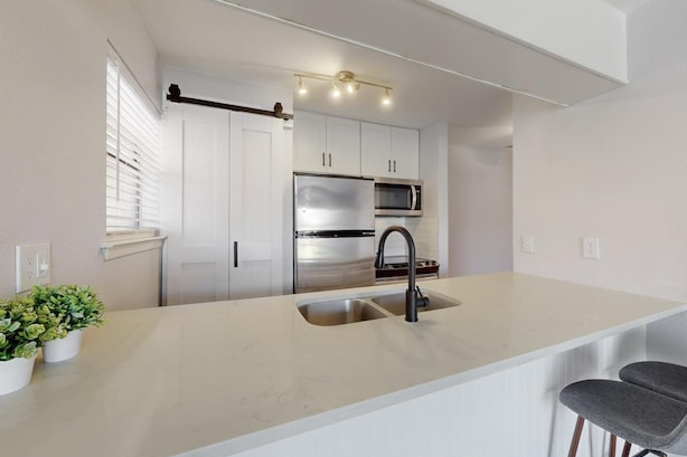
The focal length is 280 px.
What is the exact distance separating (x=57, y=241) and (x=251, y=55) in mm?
1671

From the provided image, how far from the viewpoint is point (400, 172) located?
132 inches

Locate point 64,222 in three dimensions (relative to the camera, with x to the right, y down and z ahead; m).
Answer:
(-0.90, -0.02, 0.94)

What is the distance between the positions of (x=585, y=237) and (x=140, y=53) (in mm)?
2780

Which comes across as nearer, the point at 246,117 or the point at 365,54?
the point at 365,54

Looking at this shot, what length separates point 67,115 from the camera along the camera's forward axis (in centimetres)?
94

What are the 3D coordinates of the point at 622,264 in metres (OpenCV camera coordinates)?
(1.48, 0.19, 1.47)

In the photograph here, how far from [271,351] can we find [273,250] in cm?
173

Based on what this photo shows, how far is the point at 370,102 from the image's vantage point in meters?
2.67

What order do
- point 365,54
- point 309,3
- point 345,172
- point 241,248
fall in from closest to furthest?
point 309,3 < point 365,54 < point 241,248 < point 345,172

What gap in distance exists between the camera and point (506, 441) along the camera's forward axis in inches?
45.5

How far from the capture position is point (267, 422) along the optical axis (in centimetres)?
50

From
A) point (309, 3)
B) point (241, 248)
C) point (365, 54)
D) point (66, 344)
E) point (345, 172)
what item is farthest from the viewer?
point (345, 172)

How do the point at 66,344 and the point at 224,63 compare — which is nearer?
the point at 66,344

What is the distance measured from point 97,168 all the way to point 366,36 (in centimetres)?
118

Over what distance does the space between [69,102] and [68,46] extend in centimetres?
18

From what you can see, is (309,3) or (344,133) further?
(344,133)

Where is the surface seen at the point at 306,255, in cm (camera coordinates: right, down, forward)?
(-32, 24, 250)

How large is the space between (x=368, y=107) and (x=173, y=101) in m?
1.66

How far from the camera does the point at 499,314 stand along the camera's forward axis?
3.51ft

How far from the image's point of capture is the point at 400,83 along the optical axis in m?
2.32

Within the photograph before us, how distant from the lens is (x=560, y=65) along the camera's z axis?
4.17ft

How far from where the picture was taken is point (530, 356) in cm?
76
